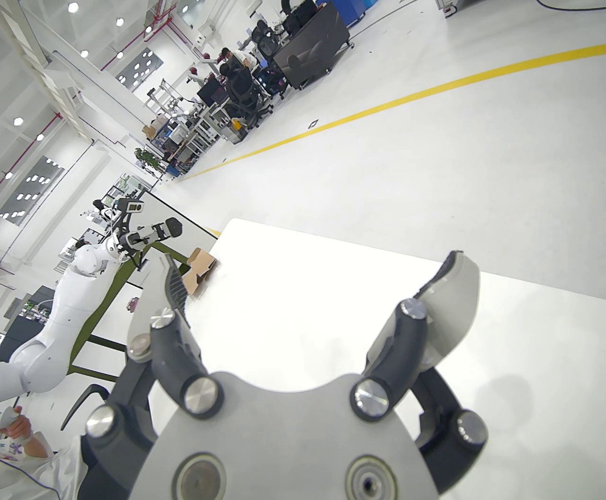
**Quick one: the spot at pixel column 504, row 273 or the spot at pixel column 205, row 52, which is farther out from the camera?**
spot at pixel column 205, row 52

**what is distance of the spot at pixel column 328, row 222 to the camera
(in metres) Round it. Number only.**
1.5

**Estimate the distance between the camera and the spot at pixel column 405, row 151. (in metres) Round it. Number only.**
1.4

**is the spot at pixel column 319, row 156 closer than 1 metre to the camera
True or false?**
False

